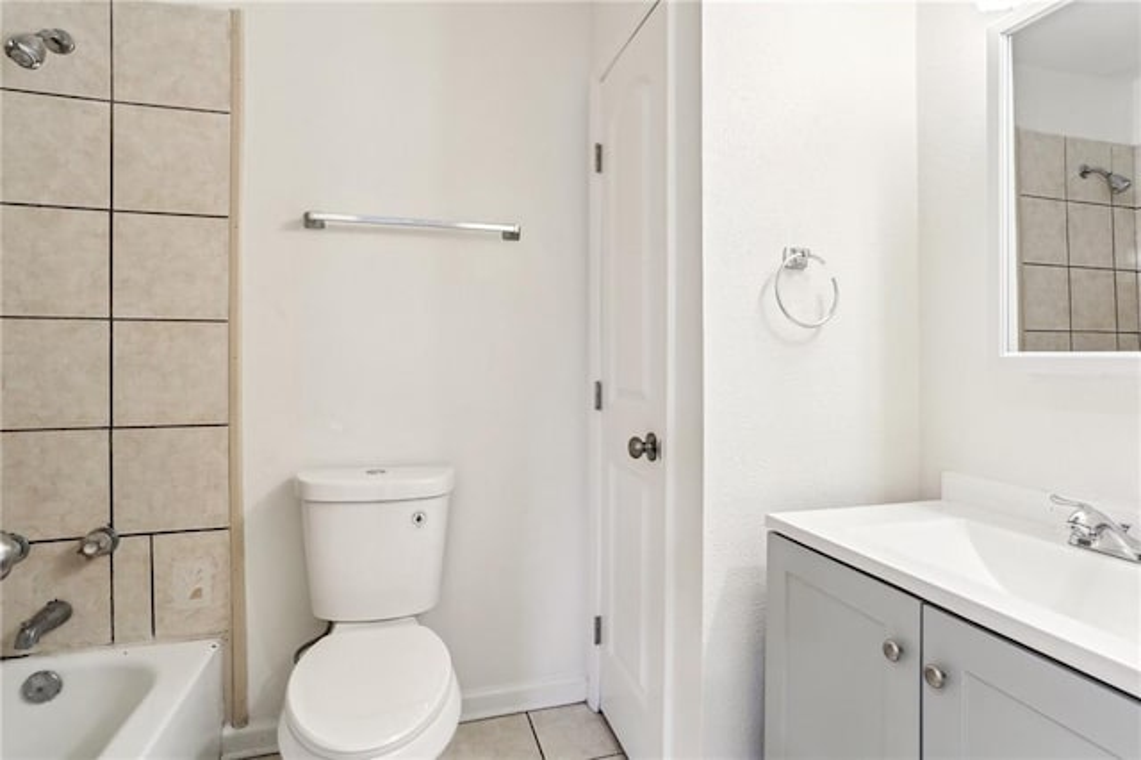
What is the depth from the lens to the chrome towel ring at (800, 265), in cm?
120.8
